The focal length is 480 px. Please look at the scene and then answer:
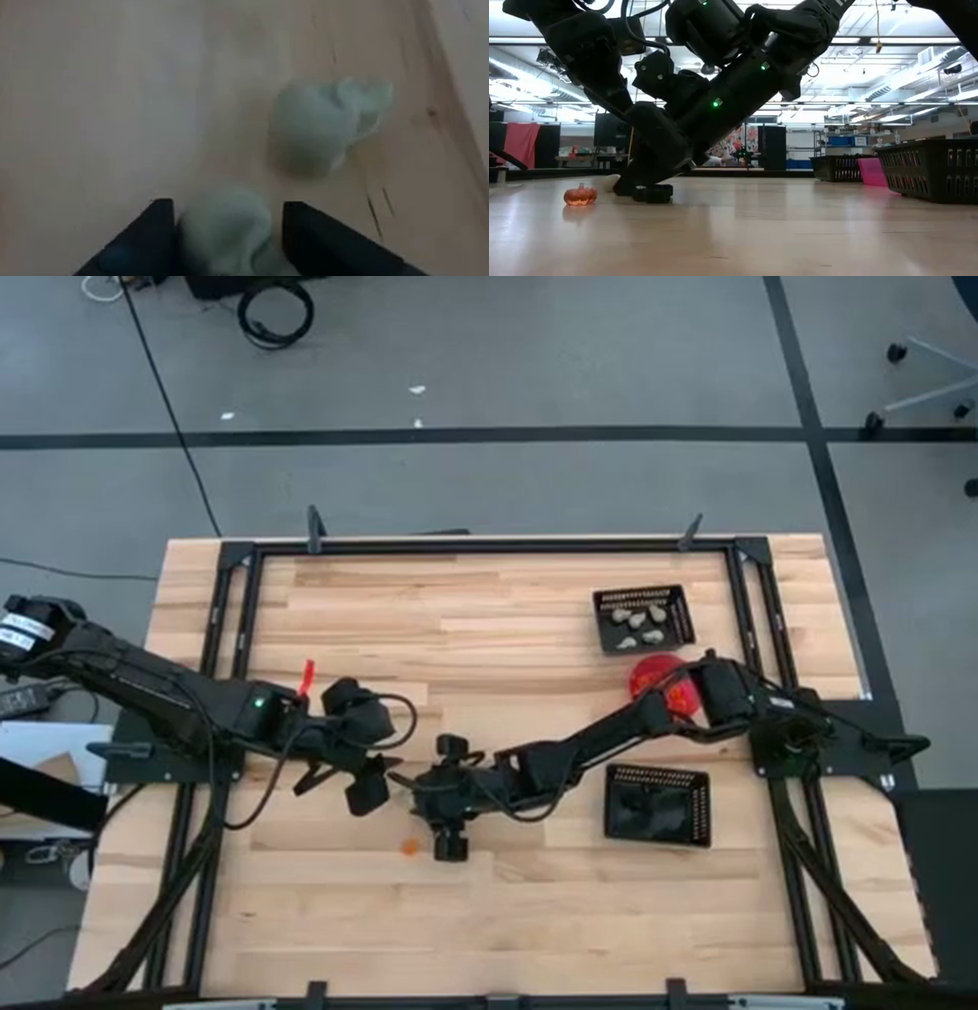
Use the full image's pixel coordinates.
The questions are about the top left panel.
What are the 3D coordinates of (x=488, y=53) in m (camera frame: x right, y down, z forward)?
(0.066, -0.023, 0.144)

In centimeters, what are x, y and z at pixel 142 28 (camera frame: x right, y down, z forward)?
(-2.7, -2.9, 12.7)

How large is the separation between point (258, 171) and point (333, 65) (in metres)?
0.04

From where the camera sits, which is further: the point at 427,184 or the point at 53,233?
the point at 427,184

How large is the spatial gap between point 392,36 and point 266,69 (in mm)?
39

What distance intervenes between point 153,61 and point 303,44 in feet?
0.14

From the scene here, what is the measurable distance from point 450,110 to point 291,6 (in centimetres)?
5.0

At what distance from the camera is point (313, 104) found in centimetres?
11.0

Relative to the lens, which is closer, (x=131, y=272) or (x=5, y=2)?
(x=131, y=272)

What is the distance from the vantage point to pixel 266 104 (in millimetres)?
123

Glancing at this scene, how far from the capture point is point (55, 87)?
0.11 metres

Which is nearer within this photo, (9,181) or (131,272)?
(131,272)

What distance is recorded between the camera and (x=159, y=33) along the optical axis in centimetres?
12.7

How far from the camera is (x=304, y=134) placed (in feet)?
0.36

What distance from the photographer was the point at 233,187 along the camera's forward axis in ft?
0.36

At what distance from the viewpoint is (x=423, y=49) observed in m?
0.14

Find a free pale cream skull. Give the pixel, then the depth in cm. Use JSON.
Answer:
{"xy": [329, 122], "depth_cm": 10.9}

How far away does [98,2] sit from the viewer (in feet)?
0.42
